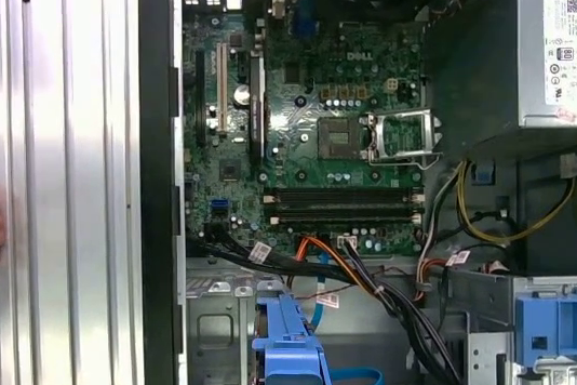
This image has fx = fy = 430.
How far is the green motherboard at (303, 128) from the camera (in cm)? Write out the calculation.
Physical span ≈ 21.0 cm
Edges: (303, 22), (303, 234)
Apparent span = 234 − 22 = 212 px
Distance = focal length × physical span / apparent span = 430 × 21.0 / 212 = 42.6 cm
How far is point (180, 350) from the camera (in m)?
0.279
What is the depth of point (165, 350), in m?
0.272
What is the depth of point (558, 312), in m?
0.287
